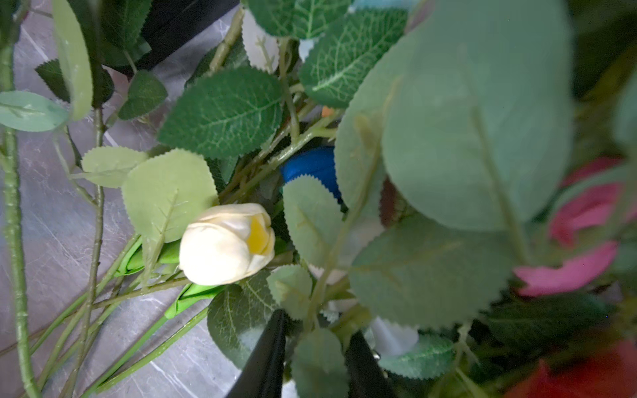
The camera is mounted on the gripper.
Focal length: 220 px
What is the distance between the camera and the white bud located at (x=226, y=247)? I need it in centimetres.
Roughly 9.2 cm from the viewpoint.
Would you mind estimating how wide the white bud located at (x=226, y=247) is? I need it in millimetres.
It measures about 41 mm.
